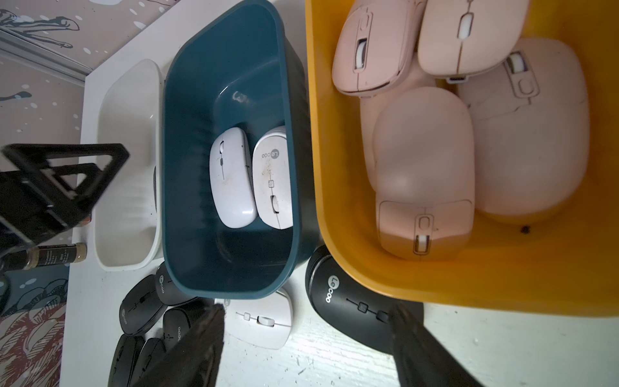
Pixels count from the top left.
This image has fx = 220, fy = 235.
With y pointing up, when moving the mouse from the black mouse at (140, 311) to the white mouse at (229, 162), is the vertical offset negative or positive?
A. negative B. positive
B
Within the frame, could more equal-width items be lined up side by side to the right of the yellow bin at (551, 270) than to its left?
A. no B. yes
A
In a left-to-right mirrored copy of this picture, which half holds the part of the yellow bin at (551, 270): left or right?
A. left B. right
A
